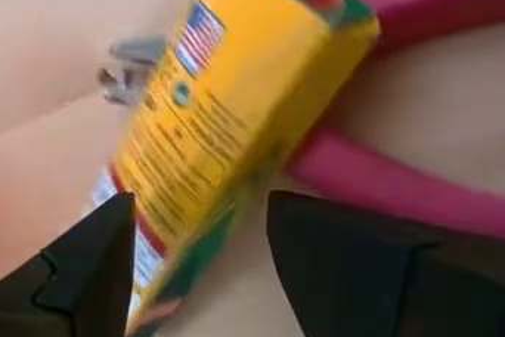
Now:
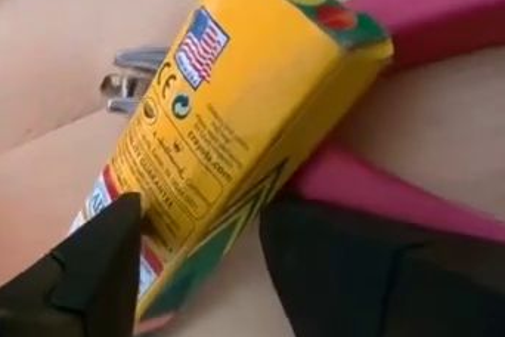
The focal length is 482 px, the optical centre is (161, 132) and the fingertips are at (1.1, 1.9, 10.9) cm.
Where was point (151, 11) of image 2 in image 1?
out of view
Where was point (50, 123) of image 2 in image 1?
[48, 104]
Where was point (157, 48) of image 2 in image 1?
[153, 38]
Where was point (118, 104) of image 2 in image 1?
[117, 95]
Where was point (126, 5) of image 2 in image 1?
out of view
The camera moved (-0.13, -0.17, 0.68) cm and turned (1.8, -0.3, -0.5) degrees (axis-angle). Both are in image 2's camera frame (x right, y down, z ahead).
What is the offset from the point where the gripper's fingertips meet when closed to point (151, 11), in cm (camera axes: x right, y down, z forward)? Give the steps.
In image 1: out of view, so can't triangulate
Depth by eye ≈ 15.7 cm
Right of the camera = (x - centre x) * depth / focal length = (151 - 161) * 15.7 / 482 = -0.3 cm
Down from the camera = (y - centre y) * depth / focal length = (11 - 132) * 15.7 / 482 = -3.9 cm
From the fingertips = (right, down, depth) - fingertips = (-0.3, -3.9, 15.7) - (1.1, 1.9, 10.9) = (-1.4, -5.8, 4.8) cm
Is that point where the fingertips would close? no
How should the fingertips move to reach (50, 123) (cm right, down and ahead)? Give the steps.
In image 1: (48, 104)
Lens distortion: small
Corrected for the turn = (48, 104) rotated by (-1.8, 0.3, 0.5) degrees = (51, 118)
Parallax in y = 118 - 123 = -5 px, too small to triangulate
Depth by eye ≈ 17.7 cm
Right of the camera = (x - centre x) * depth / focal length = (50 - 161) * 17.7 / 482 = -4.1 cm
Down from the camera = (y - centre y) * depth / focal length = (123 - 132) * 17.7 / 482 = -0.3 cm
From the fingertips = (right, down, depth) - fingertips = (-4.1, -0.3, 17.7) - (1.1, 1.9, 10.9) = (-5.2, -2.2, 6.8) cm
Is that point where the fingertips would close? no
